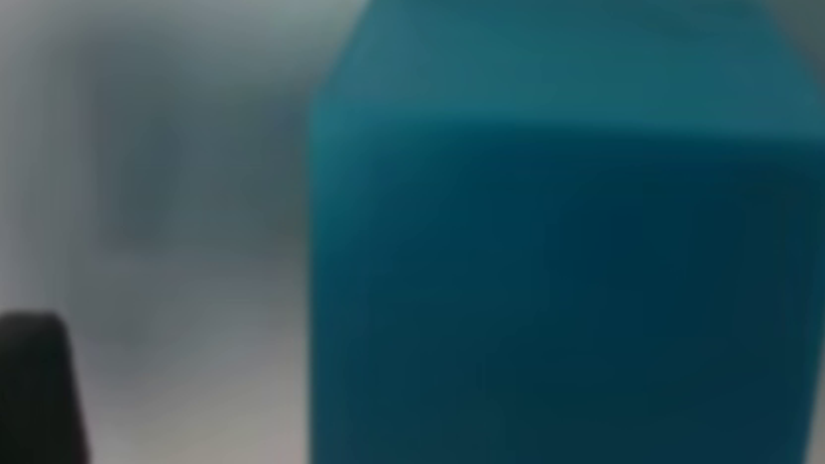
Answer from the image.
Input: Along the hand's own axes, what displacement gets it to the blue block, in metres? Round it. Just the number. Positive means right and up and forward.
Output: 0.00, 0.03, -0.02
